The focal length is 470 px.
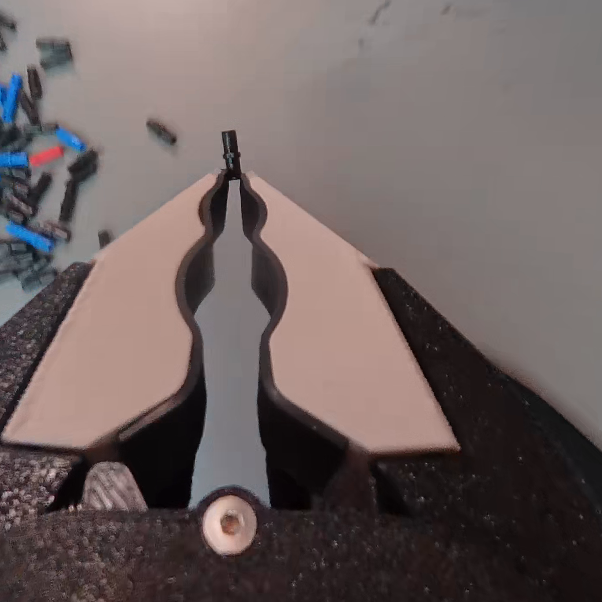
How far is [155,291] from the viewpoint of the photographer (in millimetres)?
87

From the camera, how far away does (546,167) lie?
0.23m

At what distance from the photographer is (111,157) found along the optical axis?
0.679 feet

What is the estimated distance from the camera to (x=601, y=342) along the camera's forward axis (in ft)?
0.77

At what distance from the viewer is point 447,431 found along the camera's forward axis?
2.90 inches

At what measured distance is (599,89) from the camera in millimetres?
236

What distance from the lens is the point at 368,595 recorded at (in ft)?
0.18
